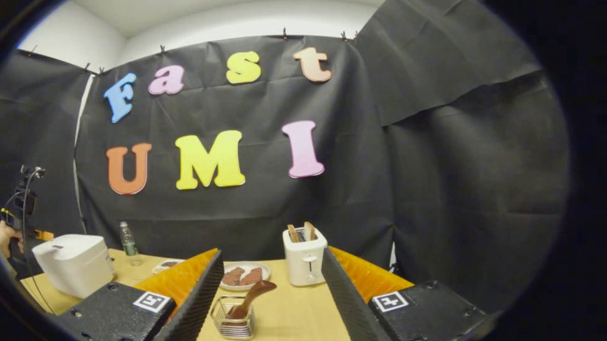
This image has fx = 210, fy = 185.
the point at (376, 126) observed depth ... 94.8 centimeters
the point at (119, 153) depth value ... 73.5 centimeters
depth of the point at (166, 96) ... 85.3 centimeters
